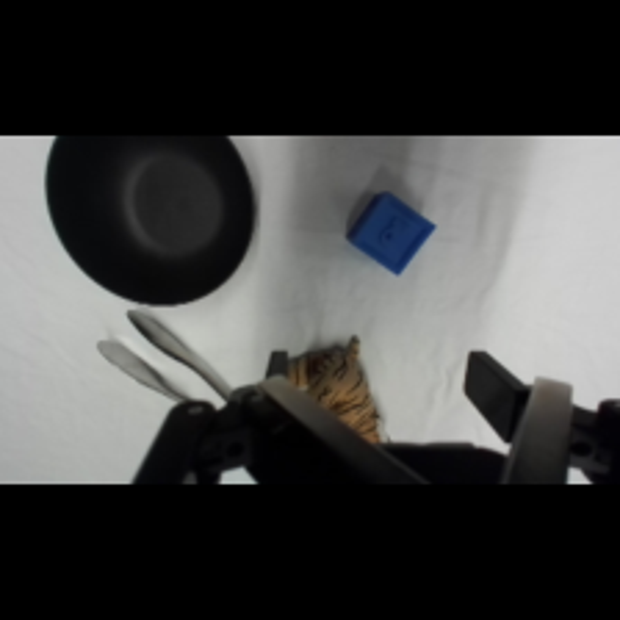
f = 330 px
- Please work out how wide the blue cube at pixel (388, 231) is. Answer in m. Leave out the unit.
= 0.060
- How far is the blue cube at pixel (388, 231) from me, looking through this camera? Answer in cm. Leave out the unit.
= 30.5
